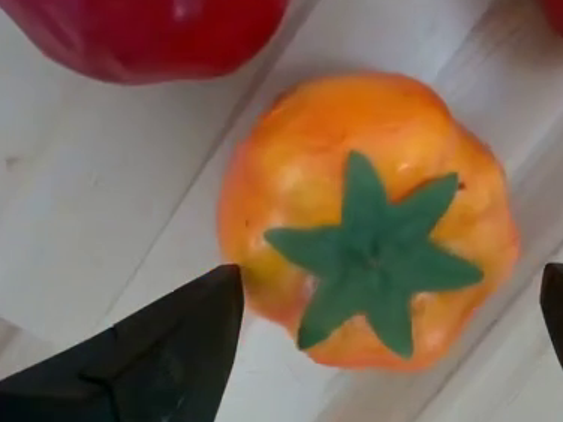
How far away from the viewer does the orange tomato @ (370, 217) sit? Round it.
Answer: The camera is separated from the orange tomato @ (370, 217) by 10 cm.
State the up/down offset of the orange tomato @ (370, 217) from the gripper's pointing line in the gripper frame. Round it.
Answer: Viewed through the wrist-mounted camera, the orange tomato @ (370, 217) is displaced vertically from the gripper's boresight by 2 cm up.
